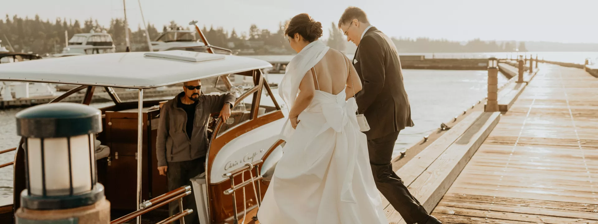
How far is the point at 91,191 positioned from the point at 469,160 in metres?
6.88

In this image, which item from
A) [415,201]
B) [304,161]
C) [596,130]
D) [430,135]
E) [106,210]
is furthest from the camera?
[430,135]

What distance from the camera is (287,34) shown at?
363cm

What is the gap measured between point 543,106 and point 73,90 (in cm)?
1333

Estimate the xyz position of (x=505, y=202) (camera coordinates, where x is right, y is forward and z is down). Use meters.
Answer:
(2.10, 5.63, 0.92)

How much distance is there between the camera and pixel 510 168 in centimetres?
732

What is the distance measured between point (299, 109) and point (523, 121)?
401 inches

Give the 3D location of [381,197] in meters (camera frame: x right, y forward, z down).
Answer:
(0.80, 5.43, 0.84)

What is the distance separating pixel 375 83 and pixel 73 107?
2.71 m

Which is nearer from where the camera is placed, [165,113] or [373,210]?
[373,210]

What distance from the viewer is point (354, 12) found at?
167 inches

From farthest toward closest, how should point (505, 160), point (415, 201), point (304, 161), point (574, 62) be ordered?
point (574, 62), point (505, 160), point (415, 201), point (304, 161)

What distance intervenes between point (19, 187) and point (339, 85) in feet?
10.1

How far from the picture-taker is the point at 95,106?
48.1 metres

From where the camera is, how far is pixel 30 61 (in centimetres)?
507

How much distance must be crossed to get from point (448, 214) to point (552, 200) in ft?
4.16

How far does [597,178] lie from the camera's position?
21.9ft

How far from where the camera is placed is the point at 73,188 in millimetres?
1665

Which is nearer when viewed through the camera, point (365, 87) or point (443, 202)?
point (365, 87)

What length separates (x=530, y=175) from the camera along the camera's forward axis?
22.7 ft

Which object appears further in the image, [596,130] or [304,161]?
[596,130]

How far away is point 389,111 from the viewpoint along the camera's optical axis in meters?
4.14

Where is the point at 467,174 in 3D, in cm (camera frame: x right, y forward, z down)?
(213, 700, 79)
